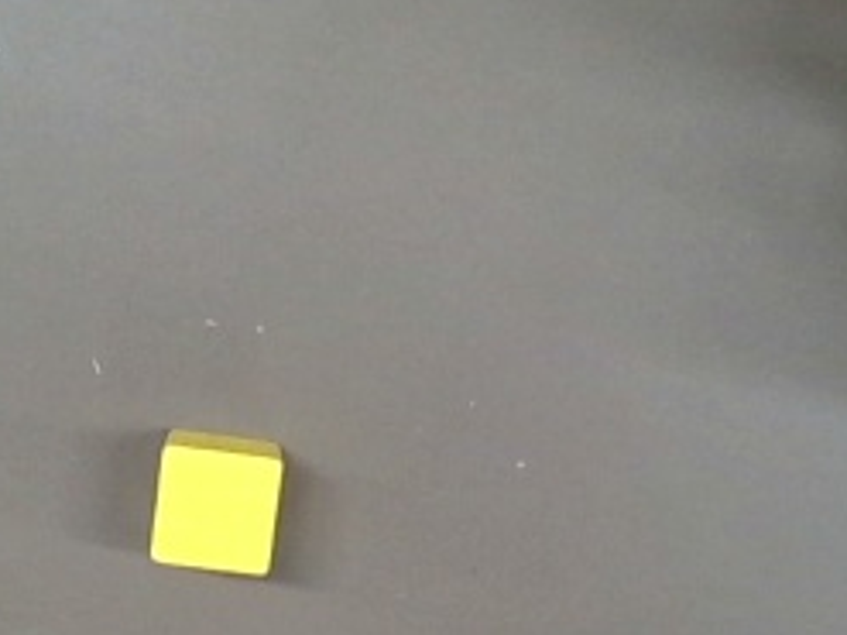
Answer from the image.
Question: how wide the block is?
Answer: 51 mm

